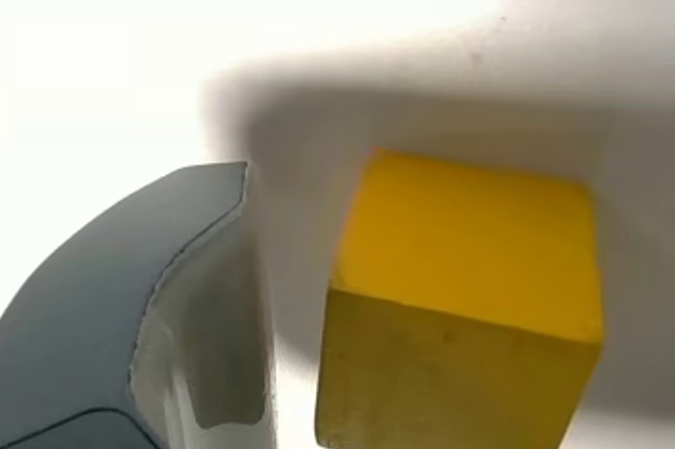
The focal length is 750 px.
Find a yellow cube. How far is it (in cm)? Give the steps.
Location: (457, 313)
Endpoints: (329, 296), (601, 345)
Span in the image = √((601 - 329)² + (345 - 296)²) = 276 px
Real span ≈ 3.9 cm
Distance = focal length · real span / span in the image = 750 · 3.9 / 276 = 10.6 cm
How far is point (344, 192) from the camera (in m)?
0.151
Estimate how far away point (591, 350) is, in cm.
10.6
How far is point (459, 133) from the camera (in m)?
0.135
